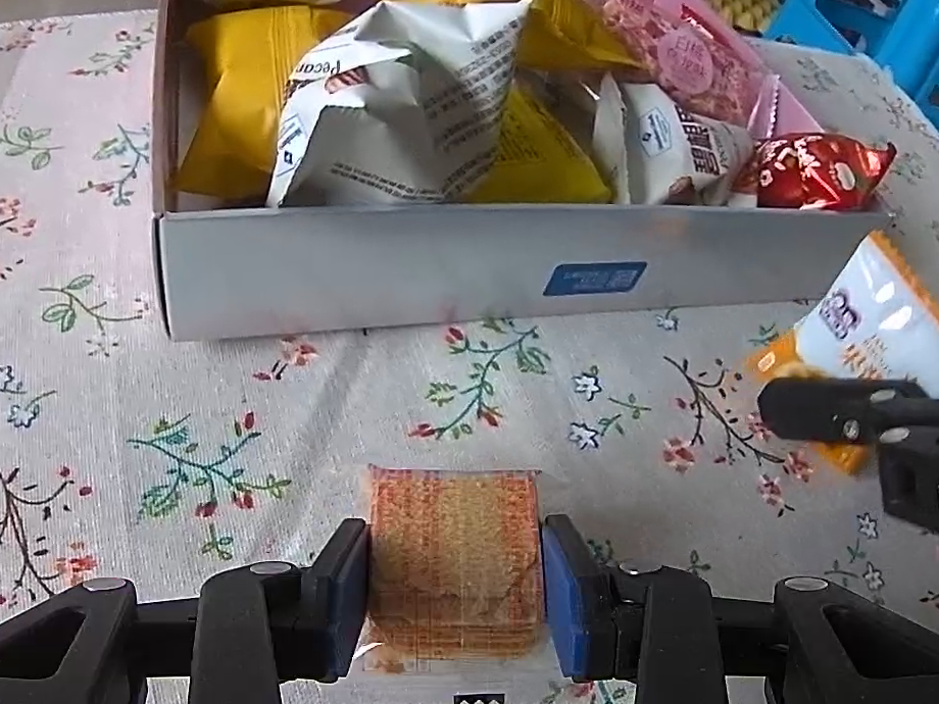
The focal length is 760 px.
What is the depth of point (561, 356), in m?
0.231
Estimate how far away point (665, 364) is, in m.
0.239
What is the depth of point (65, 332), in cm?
20.3
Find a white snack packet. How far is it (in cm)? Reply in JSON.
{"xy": [395, 105], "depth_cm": 16.2}
